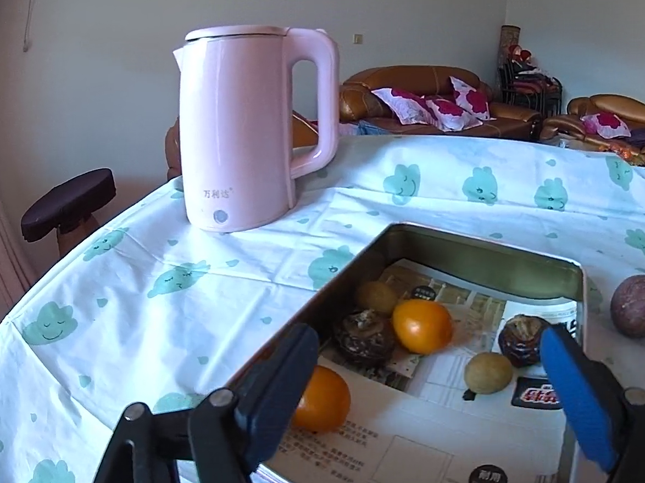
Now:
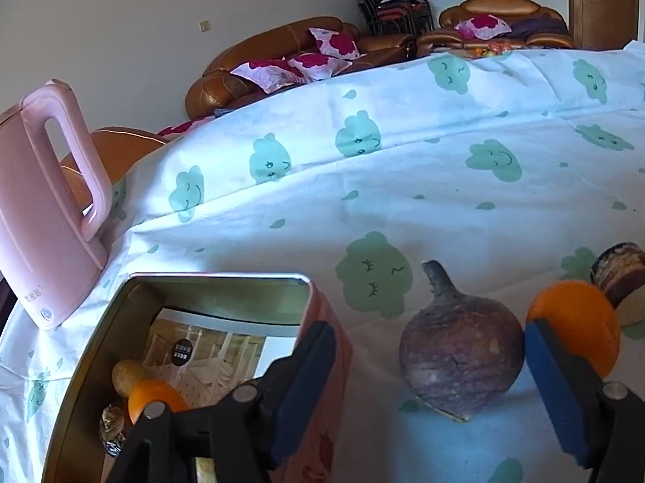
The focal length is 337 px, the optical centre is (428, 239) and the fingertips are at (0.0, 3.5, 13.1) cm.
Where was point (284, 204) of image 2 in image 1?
[497, 224]
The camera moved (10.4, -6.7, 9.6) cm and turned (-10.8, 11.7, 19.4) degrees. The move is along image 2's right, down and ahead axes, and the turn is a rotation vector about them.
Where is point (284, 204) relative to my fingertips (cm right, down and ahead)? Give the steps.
In image 1: (497, 224)
Lens distortion: too large to triangulate
Depth ≈ 26.6 cm
Right of the camera ≈ -12.2 cm
Down from the camera ≈ -3.0 cm
Offset = (right, down, depth) − fingertips = (-12.2, -3.0, 26.6) − (0.0, 3.5, 13.1) = (-12.2, -6.5, 13.5) cm
Would closing now pinch that exact spot? no
